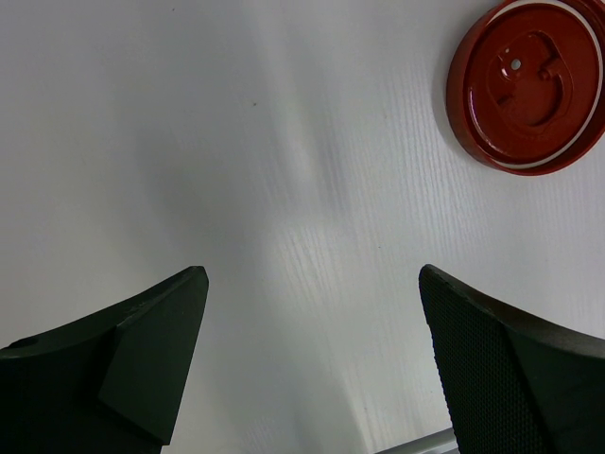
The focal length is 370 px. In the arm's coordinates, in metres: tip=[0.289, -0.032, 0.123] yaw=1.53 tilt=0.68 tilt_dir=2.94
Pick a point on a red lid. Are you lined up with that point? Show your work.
Red lid: pixel (526, 99)
Going straight down, the gripper lands at: (291, 224)
Offset right in the picture: about 0.162 m
Offset up in the picture: about 0.083 m
Picture right, in the arm's axes = (cos(yaw), sin(yaw)) = (cos(1.53), sin(1.53)) = (0.041, 0.999)
Picture up, in the arm's axes = (-sin(yaw), cos(yaw)) = (-0.999, 0.041)
Move = offset right * picture right + offset up * picture up = 0.162 * (0.041, 0.999) + 0.083 * (-0.999, 0.041) = (-0.076, 0.165) m
Target = tip + move = (0.289, -0.032) + (-0.076, 0.165) = (0.213, 0.133) m
Distance to move = sqrt((-0.076)^2 + 0.165^2) = 0.182 m
Lined up (within 0.02 m)? 0.182 >= 0.02, so no
